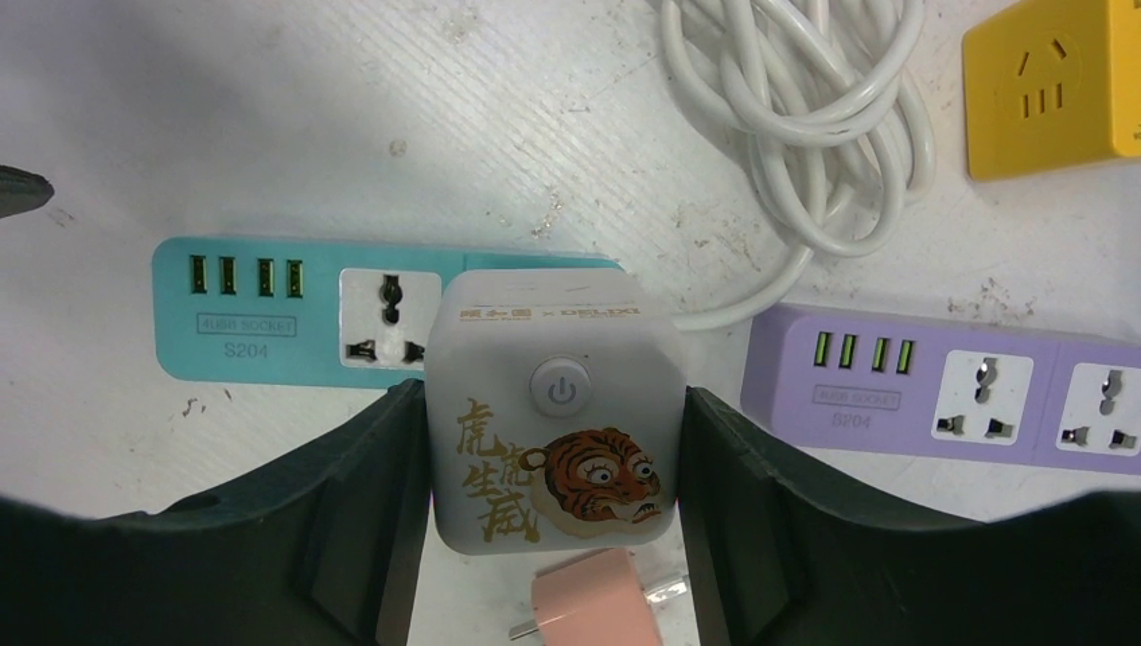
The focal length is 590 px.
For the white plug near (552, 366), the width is 5.5 cm.
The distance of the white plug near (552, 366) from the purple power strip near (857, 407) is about 14.2 cm.
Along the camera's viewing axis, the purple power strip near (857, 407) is 21.1 cm out.
